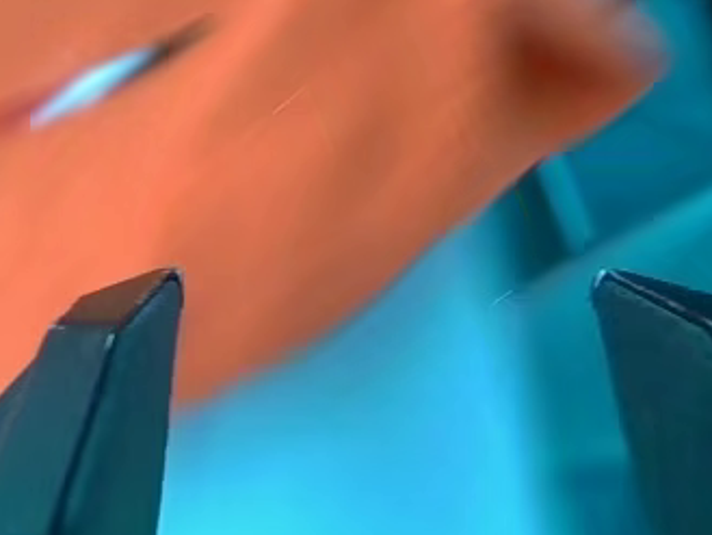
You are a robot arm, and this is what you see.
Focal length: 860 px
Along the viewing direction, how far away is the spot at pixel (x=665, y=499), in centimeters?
~8.9 cm
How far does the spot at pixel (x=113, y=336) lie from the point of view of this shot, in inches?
~3.0 in
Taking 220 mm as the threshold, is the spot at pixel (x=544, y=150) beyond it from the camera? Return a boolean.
false
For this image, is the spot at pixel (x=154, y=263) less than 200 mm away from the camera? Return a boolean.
true
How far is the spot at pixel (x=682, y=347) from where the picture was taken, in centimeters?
~8.6 cm
